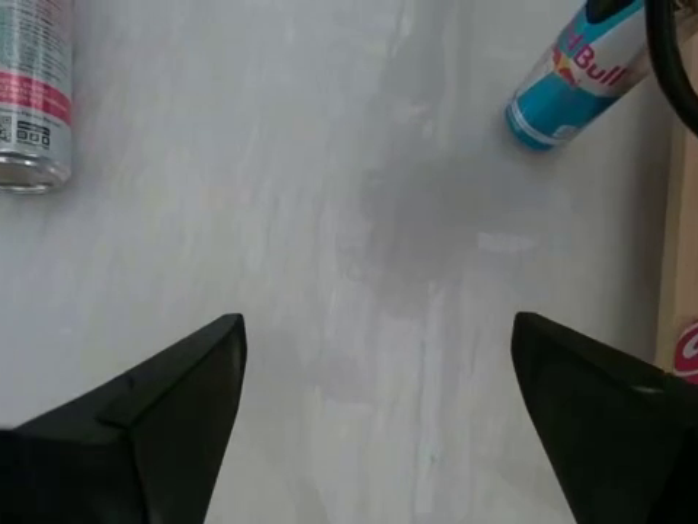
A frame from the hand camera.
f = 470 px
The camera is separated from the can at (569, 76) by 0.27 meters.
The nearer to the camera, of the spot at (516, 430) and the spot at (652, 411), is the spot at (652, 411).
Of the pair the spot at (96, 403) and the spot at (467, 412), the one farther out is the spot at (467, 412).
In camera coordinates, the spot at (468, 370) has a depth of 0.30 meters.
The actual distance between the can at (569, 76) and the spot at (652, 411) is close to 0.26 meters.
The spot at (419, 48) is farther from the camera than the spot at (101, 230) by 0.06 meters.
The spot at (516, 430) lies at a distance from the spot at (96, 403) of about 0.29 meters.
